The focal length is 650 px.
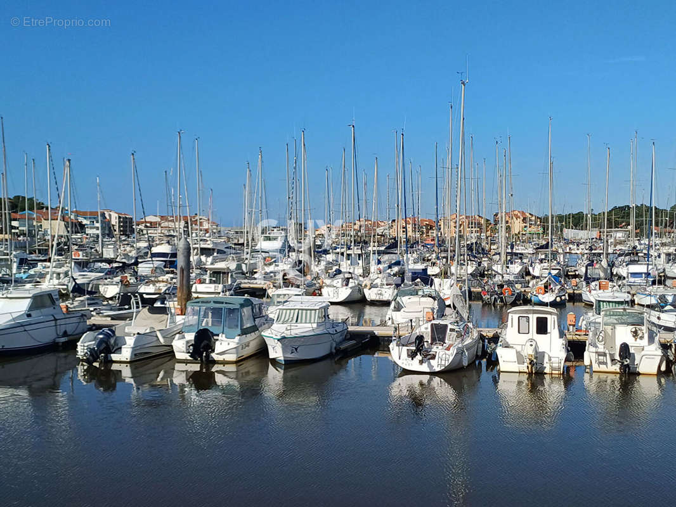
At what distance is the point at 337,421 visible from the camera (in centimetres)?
1884

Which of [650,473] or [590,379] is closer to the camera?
[650,473]

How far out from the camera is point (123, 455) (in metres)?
16.2

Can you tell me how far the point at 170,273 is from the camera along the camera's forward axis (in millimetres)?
54125

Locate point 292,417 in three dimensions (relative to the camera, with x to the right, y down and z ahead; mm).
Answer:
(-1344, 4860, 19250)

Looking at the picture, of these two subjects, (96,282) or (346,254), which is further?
(346,254)

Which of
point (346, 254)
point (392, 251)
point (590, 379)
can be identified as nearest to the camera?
point (590, 379)

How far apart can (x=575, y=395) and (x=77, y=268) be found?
145 feet

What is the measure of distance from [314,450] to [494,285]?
3323cm

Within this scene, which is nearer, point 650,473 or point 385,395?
point 650,473

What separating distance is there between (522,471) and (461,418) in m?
4.06

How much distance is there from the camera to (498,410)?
19.7 m

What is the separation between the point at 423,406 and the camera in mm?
20281

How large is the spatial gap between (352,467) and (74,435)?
7853mm

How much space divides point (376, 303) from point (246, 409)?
2632cm

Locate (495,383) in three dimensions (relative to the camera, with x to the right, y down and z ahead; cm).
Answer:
(553, 455, 2280)

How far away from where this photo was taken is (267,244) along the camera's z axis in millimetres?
71000

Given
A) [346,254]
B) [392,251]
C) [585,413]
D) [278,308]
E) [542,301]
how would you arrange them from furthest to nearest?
[392,251]
[346,254]
[542,301]
[278,308]
[585,413]

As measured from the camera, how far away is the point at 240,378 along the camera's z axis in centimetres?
2358

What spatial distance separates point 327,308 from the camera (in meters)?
28.6

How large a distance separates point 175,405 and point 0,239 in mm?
60715

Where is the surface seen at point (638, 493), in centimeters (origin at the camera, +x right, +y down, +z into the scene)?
(648, 518, 1402)

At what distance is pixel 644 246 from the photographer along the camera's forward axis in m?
79.4
